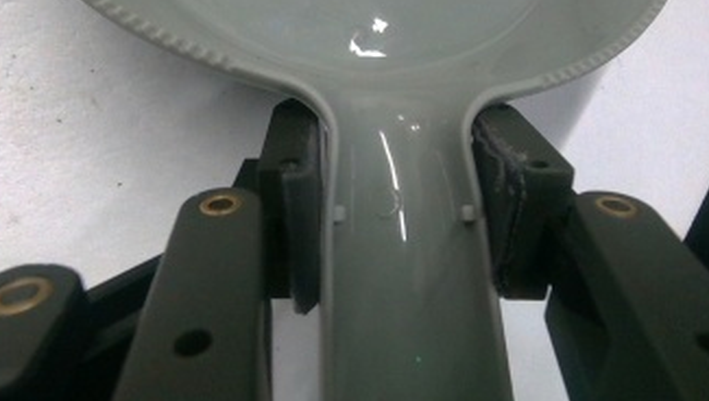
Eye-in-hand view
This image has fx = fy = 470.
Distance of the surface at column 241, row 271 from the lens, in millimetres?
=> about 64 millimetres
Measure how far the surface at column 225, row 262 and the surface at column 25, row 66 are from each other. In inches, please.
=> about 3.5 inches
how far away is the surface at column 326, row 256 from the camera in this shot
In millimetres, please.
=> about 88 millimetres
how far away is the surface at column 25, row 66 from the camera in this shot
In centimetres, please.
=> about 11.4 centimetres
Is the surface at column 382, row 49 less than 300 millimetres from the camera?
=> yes
